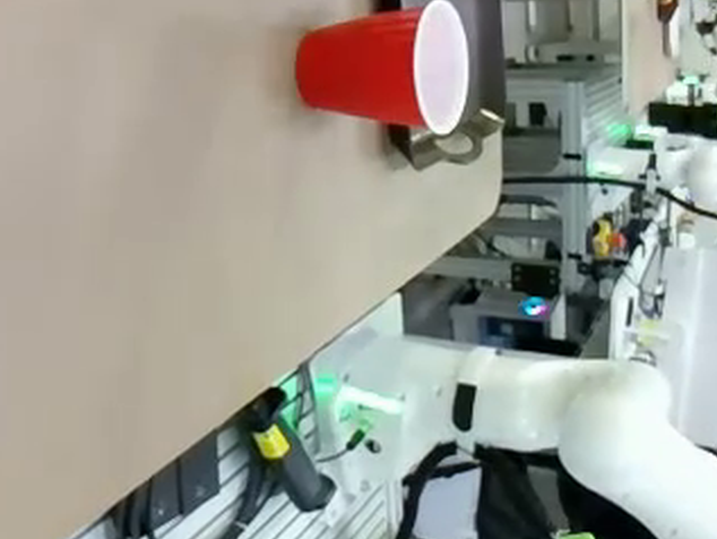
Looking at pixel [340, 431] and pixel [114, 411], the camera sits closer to pixel [114, 411].
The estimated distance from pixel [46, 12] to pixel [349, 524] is 89.1 centimetres.
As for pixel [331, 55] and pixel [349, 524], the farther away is pixel [349, 524].
